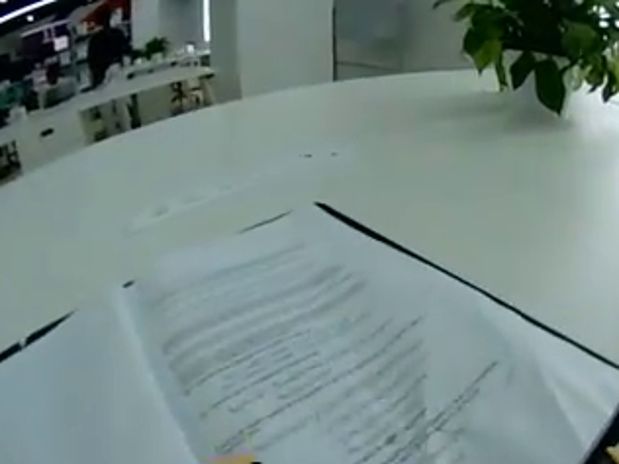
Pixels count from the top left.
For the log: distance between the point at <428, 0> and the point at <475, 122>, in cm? 252.4 cm
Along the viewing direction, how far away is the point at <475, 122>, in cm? 64.2 cm
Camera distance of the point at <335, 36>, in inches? 136.8 in
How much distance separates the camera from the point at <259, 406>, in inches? 7.3 in
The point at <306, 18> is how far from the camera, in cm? 267.8 cm
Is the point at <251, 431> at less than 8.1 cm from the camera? no
